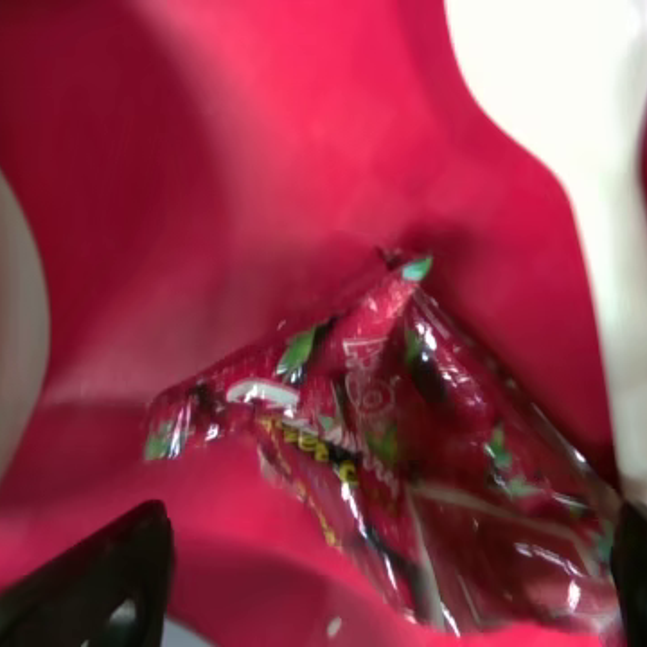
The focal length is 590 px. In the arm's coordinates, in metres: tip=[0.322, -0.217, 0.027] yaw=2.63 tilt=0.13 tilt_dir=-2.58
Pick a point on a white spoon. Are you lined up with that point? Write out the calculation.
White spoon: pixel (595, 180)
Going straight down, the gripper lands at: (388, 478)
Gap right in the picture ~ 0.038 m
Gap up in the picture ~ 0.053 m
Picture right, in the arm's axes = (cos(yaw), sin(yaw)) = (cos(2.63), sin(2.63)) = (-0.872, 0.490)
Picture up, in the arm's axes = (-sin(yaw), cos(yaw)) = (-0.490, -0.872)
Move = gap right * picture right + gap up * picture up = 0.038 * (-0.872, 0.490) + 0.053 * (-0.490, -0.872) = (-0.059, -0.028) m
Target = tip + move = (0.322, -0.217) + (-0.059, -0.028) = (0.263, -0.245) m
Length of the move = sqrt((-0.059)**2 + (-0.028)**2) = 0.065 m
Lined up (within 0.02 m)? 0.065 >= 0.02, so no
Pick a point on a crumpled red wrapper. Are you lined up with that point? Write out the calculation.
Crumpled red wrapper: pixel (398, 448)
Going straight down, the gripper lands at: (388, 478)
Gap right in the picture ~ 0.002 m
Gap up in the picture ~ 0.005 m
Picture right, in the arm's axes = (cos(yaw), sin(yaw)) = (cos(2.63), sin(2.63)) = (-0.872, 0.490)
Picture up, in the arm's axes = (-sin(yaw), cos(yaw)) = (-0.490, -0.872)
Move = gap right * picture right + gap up * picture up = 0.002 * (-0.872, 0.490) + 0.005 * (-0.490, -0.872) = (-0.004, -0.003) m
Target = tip + move = (0.322, -0.217) + (-0.004, -0.003) = (0.318, -0.220) m
Length of the move = sqrt((-0.004)**2 + (-0.003)**2) = 0.005 m
Lined up (within 0.02 m)? 0.005 < 0.02, so yes
